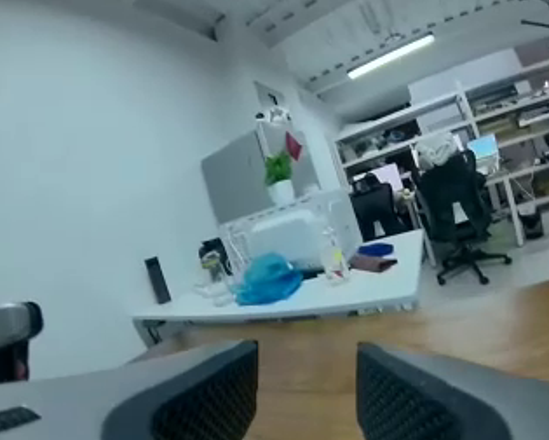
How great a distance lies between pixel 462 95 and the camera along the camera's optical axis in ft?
7.822

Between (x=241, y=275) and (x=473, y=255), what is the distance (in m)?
2.064

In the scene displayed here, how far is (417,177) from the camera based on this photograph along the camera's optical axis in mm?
1825

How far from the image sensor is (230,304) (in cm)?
83.4

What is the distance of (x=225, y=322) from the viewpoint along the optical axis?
0.759 metres

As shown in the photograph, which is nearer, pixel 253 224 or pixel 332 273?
pixel 332 273

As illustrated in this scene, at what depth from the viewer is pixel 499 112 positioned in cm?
222.2

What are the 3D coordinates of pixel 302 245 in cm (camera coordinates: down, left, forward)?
(7.9, -8.5, 80.4)

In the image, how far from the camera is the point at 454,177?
158.1 cm

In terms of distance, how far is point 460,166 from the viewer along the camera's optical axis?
5.036 feet

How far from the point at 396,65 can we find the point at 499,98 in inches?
58.75

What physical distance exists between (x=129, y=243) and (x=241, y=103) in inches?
53.73

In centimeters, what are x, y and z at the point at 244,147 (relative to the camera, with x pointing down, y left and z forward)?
(-40.0, 16.9, 142.6)

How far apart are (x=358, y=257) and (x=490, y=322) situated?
0.484m

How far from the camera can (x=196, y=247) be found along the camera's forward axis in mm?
1501

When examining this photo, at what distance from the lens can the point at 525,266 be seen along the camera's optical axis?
4.692 feet

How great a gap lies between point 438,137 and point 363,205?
1028 mm

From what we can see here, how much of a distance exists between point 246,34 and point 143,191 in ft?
5.734

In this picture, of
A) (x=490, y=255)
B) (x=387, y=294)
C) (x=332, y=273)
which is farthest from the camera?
(x=490, y=255)

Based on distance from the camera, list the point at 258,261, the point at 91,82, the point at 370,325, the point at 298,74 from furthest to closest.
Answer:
the point at 298,74, the point at 91,82, the point at 258,261, the point at 370,325

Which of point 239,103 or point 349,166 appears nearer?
point 239,103

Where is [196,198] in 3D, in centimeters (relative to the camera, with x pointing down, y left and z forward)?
(-13.0, 48.0, 158.5)

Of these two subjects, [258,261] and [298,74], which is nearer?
[258,261]
